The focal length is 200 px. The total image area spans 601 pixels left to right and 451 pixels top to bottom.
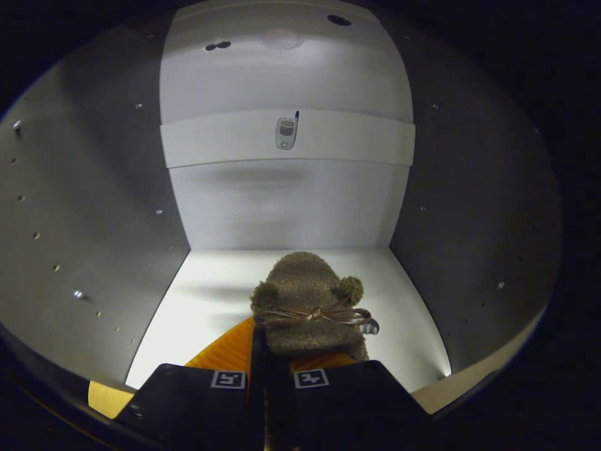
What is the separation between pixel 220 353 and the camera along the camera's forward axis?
80mm

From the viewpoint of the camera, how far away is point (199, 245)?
0.998 feet

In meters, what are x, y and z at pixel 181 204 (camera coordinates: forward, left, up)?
(0.266, 0.174, 0.038)

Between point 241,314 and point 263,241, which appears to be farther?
point 263,241

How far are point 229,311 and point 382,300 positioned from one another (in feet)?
0.613

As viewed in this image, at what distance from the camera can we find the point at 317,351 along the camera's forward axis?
0.087 metres

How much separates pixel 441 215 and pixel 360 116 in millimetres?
174

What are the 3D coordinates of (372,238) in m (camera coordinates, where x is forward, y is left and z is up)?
(0.324, -0.119, -0.024)

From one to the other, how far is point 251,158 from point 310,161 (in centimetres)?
7.6

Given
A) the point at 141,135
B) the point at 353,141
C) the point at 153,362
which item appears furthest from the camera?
the point at 353,141

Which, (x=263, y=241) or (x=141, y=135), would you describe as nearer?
(x=141, y=135)

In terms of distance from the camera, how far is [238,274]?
0.263 meters

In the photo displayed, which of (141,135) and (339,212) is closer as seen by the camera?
(141,135)

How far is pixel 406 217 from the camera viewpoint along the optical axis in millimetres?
281

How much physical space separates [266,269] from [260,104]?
0.829 feet

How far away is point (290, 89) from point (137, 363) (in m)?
0.402

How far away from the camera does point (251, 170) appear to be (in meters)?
0.254

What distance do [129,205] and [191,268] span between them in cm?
14.6

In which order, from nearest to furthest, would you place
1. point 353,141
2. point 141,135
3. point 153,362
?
point 153,362
point 141,135
point 353,141

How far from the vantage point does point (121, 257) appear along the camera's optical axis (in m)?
0.144

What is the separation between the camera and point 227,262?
286 millimetres

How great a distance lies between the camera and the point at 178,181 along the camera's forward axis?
0.248 metres

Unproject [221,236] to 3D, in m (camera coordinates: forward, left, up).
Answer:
(0.298, 0.121, -0.019)
